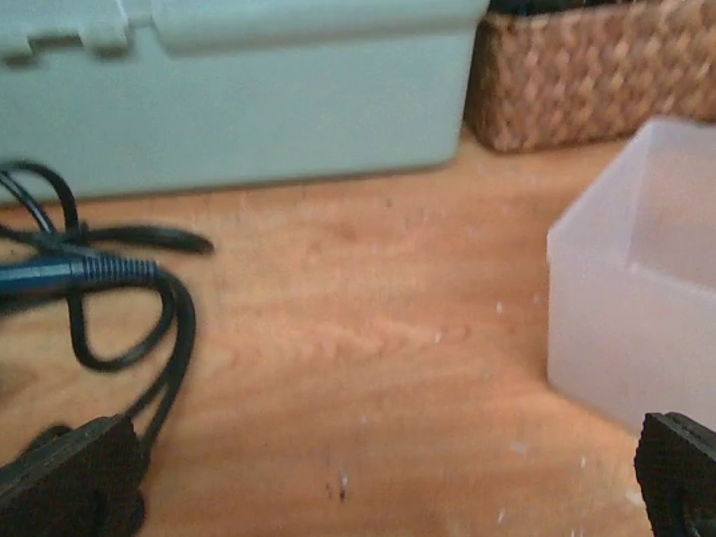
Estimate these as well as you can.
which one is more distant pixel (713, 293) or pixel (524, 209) pixel (524, 209)
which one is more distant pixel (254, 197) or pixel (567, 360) pixel (254, 197)
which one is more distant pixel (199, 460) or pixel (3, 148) pixel (3, 148)
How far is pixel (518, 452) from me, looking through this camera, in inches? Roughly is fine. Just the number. 7
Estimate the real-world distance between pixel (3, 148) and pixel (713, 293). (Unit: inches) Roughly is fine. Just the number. 15
